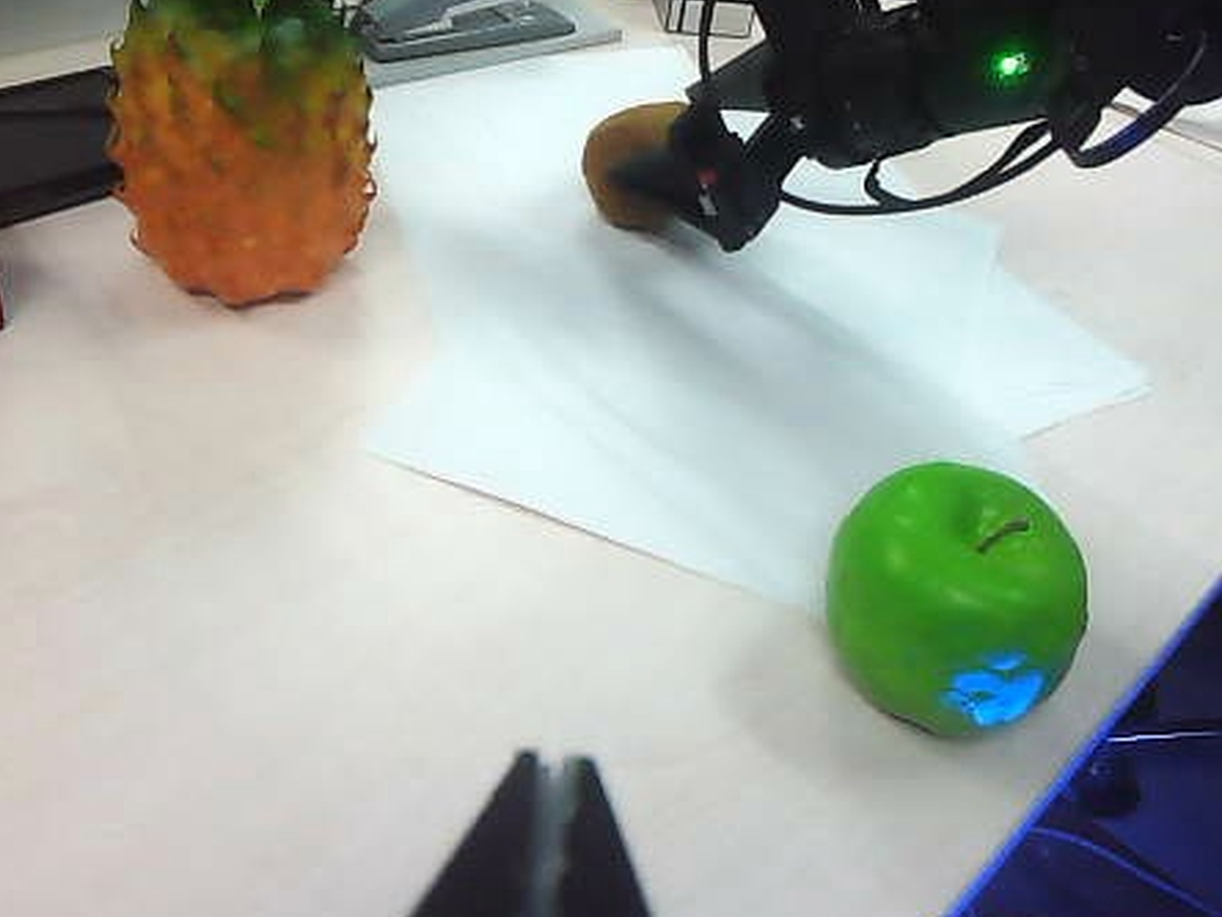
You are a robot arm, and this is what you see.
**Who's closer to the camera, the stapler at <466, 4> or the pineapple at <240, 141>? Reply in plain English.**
I'd say the pineapple.

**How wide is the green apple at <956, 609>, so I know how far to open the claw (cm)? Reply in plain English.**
Roughly 7.7 cm.

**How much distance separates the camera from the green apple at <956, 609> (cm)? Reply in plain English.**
Around 36.1 cm.

